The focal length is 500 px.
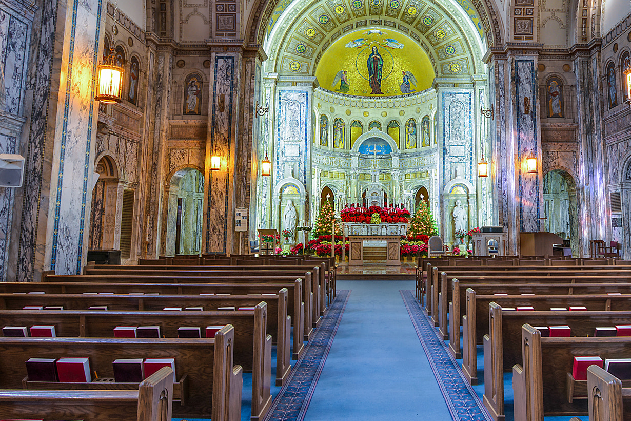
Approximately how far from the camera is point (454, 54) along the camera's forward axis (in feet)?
82.0

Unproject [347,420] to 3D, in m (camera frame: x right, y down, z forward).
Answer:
(0.28, 1.66, 4.18)

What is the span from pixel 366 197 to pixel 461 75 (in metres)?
9.02

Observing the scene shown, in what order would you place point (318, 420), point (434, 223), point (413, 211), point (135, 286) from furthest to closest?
point (413, 211), point (434, 223), point (135, 286), point (318, 420)

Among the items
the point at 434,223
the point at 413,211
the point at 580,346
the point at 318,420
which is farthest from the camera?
the point at 413,211

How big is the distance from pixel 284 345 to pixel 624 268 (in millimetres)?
5802

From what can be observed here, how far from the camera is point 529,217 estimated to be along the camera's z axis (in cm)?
1530

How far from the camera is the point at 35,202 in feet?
26.3

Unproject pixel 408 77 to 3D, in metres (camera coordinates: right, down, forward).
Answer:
(5.64, -8.06, 29.36)

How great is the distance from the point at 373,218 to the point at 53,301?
14.4 meters

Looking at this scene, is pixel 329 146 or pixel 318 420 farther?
pixel 329 146

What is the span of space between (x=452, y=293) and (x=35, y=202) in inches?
244

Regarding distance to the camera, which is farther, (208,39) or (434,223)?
(434,223)

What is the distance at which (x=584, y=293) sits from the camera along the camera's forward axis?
18.0ft

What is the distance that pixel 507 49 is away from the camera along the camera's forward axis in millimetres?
15996

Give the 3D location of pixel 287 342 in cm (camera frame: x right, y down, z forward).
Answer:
(-26, 134, 538)

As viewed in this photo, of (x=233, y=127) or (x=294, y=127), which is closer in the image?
(x=233, y=127)

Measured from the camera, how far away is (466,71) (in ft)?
82.0

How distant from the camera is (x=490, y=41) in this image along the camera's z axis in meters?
16.6

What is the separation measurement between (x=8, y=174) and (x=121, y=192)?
716 cm

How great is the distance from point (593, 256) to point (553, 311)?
12546mm

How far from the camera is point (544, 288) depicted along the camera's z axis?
585cm

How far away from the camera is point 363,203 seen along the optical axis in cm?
2944
